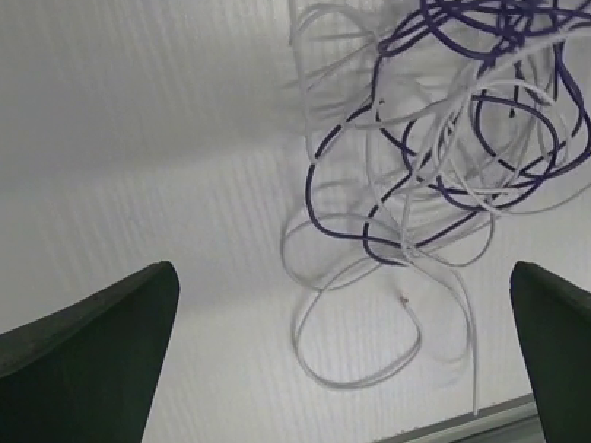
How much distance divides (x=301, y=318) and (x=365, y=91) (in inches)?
3.82

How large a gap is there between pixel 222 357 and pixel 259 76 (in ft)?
0.379

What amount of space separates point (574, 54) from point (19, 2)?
20.0 centimetres

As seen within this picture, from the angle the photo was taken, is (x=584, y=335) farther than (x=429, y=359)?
No

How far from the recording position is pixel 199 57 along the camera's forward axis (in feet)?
0.634

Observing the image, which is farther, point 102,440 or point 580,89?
point 580,89

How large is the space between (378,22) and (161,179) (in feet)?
0.312

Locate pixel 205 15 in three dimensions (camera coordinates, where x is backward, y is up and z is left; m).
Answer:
(-0.188, 0.067, 0.029)

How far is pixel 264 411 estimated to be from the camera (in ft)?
0.842

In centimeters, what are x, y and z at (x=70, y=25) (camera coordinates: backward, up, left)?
(-18.2, 6.1, 6.9)

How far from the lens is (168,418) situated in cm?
24.7

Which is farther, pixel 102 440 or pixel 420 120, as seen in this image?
pixel 420 120

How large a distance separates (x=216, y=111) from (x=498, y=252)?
13.8cm

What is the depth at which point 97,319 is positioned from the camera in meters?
0.108

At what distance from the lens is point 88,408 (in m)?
0.105

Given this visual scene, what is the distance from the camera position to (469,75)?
0.706 feet

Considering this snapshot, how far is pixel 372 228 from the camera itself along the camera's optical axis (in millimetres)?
232

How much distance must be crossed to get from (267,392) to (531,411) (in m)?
0.149

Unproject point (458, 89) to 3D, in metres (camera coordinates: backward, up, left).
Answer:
(-0.217, 0.051, -0.063)

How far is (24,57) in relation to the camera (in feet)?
0.602

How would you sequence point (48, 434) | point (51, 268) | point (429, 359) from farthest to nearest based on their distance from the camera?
point (429, 359) > point (51, 268) > point (48, 434)

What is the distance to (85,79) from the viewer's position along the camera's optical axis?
18.9cm

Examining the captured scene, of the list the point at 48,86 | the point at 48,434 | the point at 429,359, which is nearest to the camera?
the point at 48,434
